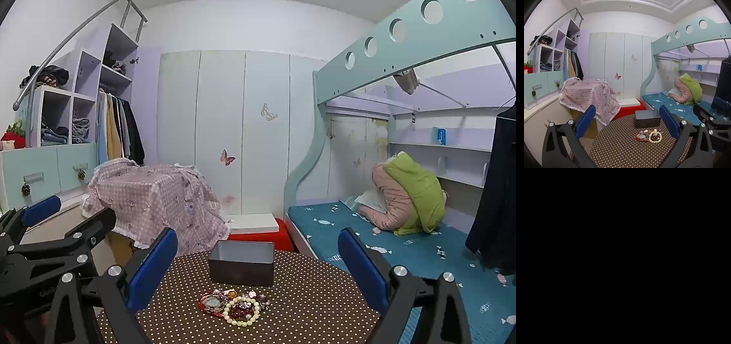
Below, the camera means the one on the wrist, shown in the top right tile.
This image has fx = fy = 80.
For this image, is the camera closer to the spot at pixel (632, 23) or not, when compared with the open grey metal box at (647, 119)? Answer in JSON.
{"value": false}
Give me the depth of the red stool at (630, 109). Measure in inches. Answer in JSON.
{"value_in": 54.8}
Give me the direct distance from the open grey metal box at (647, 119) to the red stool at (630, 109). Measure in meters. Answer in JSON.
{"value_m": 1.062}
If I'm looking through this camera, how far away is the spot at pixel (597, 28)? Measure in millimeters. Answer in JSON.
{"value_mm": 1360}
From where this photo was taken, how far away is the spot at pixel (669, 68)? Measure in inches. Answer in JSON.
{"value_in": 70.5}
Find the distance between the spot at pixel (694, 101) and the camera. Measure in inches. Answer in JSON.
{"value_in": 42.4}
